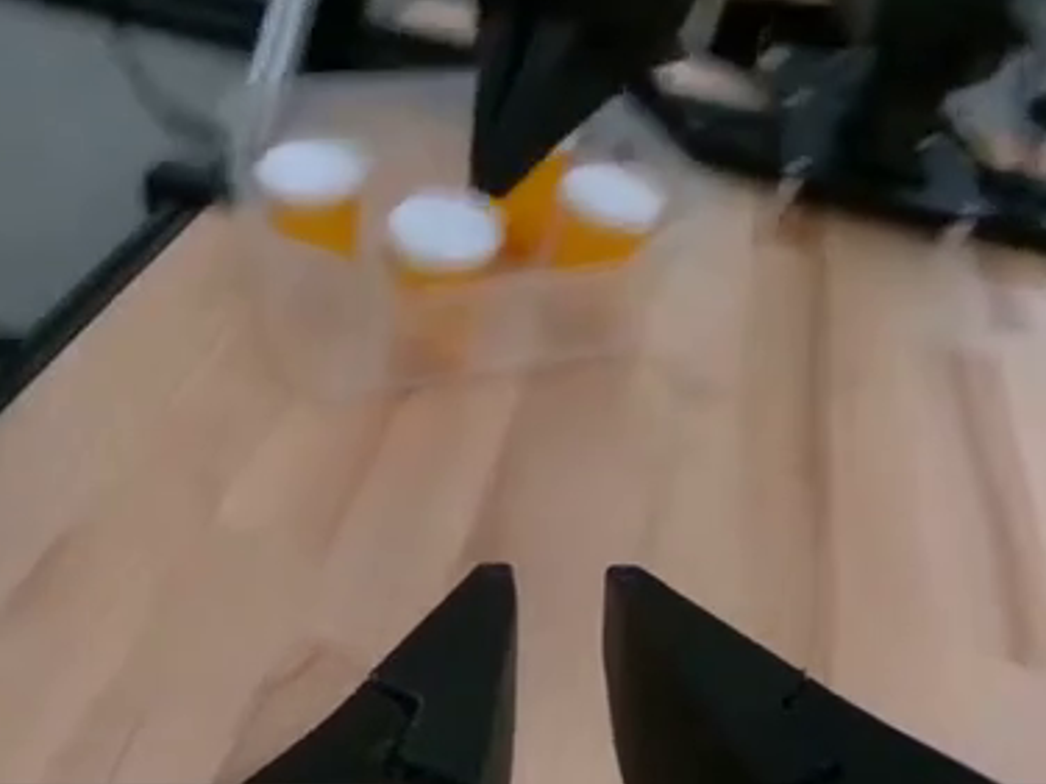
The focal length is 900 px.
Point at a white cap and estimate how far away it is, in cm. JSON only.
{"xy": [307, 170], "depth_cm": 38.1}
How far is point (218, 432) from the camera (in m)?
0.36
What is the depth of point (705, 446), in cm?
39.5
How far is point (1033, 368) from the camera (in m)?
0.47
